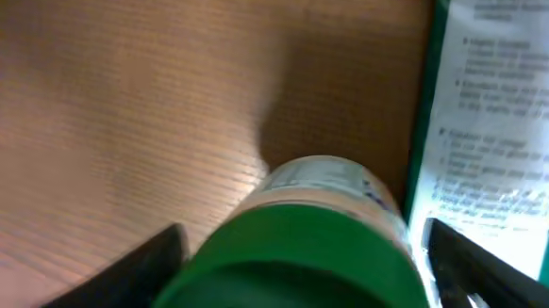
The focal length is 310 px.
Operator: Suppose the robot picks up the green lid at (311,246), then the green packet at (510,110). Which way does its hand move between the picks, left or right?
A: left B: right
Robot: B: right
Operator: Dragging a cursor across the photo from the left edge to the right edge, which would it pass first, the green lid at (311,246) or the green packet at (510,110)?
A: the green lid B: the green packet
Robot: A: the green lid
Operator: Sorting objects by depth in ascending order, with depth measured from the camera, which comes first, the green lid at (311,246) or the green packet at (510,110)?
A: the green lid B: the green packet
Robot: A: the green lid
